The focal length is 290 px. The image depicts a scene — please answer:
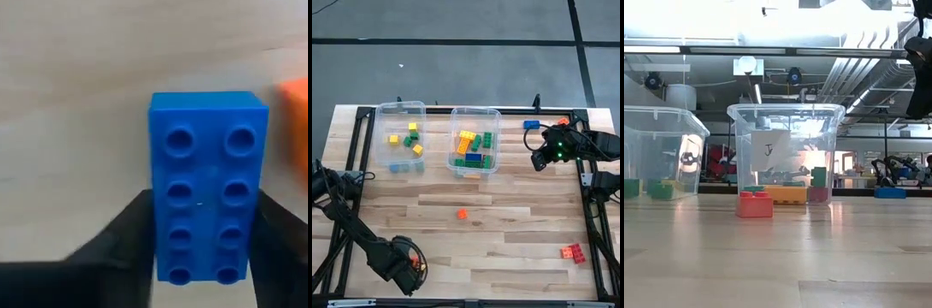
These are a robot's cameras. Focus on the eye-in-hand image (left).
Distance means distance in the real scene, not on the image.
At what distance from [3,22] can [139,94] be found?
0.159 ft

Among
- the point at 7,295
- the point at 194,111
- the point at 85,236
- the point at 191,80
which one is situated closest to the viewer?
the point at 7,295

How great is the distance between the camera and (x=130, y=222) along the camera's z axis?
0.077 metres

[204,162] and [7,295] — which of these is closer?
[7,295]

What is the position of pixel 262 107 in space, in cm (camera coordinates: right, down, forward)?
(2.9, -1.2, 7.6)

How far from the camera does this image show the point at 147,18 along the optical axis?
0.089 meters

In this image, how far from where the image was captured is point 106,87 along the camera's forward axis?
3.97 inches

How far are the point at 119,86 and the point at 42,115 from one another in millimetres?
31

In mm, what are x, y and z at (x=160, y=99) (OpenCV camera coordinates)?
(2, -16, 85)

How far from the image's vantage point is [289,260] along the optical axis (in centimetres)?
6.3

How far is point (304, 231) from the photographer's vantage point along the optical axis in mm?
71

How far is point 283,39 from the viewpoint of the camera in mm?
87

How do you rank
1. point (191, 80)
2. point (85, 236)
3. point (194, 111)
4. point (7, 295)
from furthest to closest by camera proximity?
point (85, 236)
point (191, 80)
point (194, 111)
point (7, 295)

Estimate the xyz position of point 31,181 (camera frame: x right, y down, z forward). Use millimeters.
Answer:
(-50, 11, 122)

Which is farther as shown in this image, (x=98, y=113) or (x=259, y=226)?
(x=98, y=113)

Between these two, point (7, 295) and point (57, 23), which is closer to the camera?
point (7, 295)

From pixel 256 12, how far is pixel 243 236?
6.7 centimetres

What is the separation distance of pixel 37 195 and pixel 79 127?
38 mm

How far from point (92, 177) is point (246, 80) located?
6.8 cm

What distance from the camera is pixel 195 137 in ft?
0.252

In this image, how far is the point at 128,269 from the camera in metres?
0.059

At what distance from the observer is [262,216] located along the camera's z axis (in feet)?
0.264

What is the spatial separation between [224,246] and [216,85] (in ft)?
0.169
